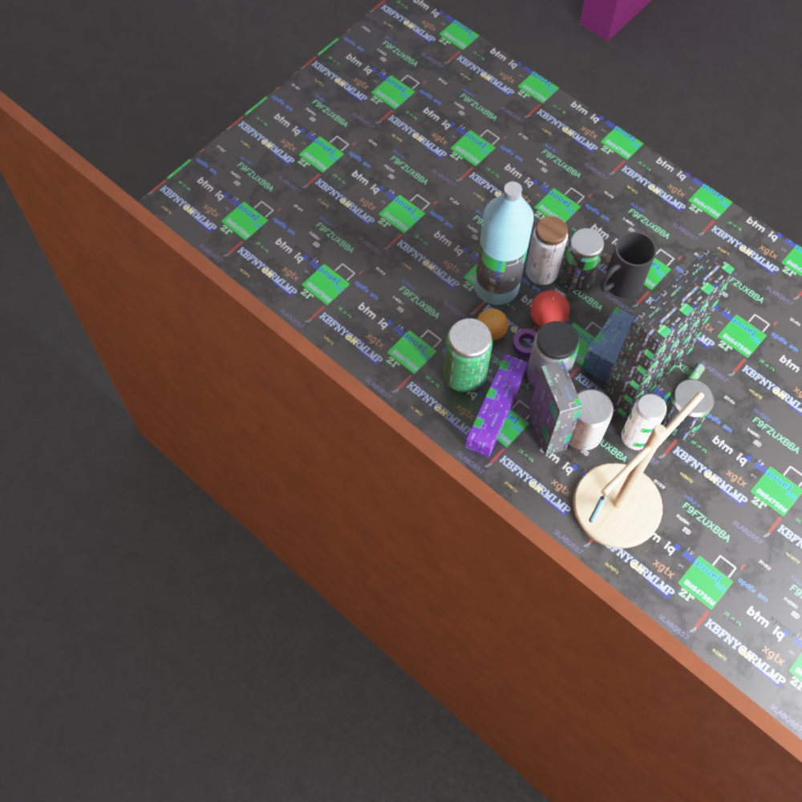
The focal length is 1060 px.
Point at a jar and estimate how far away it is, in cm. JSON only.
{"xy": [582, 259], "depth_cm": 198.6}
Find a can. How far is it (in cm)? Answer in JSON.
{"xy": [591, 419], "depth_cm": 184.4}
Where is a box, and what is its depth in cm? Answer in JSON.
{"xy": [554, 407], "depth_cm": 178.9}
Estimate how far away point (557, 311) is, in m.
1.993
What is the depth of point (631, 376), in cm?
183.7
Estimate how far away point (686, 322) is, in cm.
176.1
